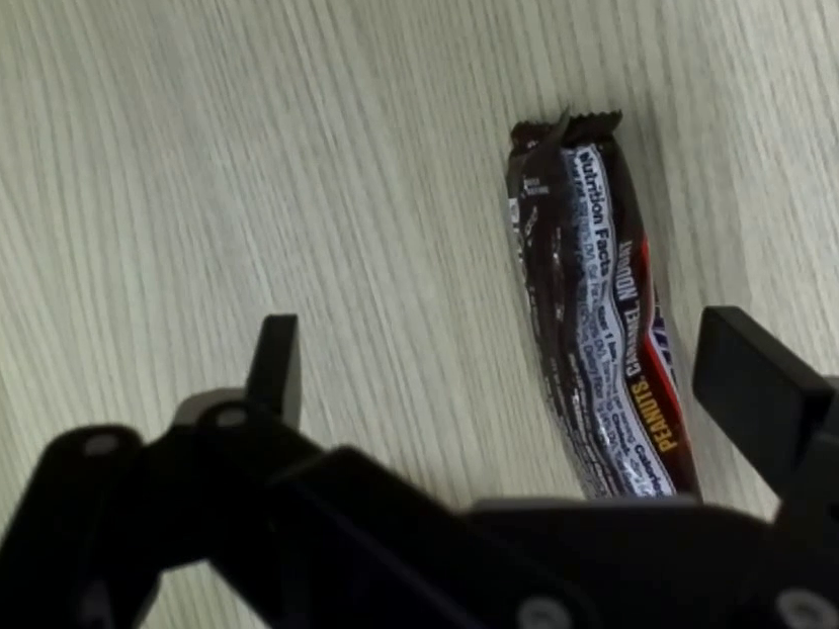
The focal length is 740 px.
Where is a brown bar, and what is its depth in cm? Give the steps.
Position in the image: (602, 325)
Endpoints: (530, 324), (656, 298)
Apparent span = √((656 − 530)² + (324 − 298)²) = 129 px
Real span ≈ 3.4 cm
Depth = focal length × real span / apparent span = 740 × 3.4 / 129 = 19.5 cm
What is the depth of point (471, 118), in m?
0.224
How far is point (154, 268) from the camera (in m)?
0.264
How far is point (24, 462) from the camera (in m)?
0.296
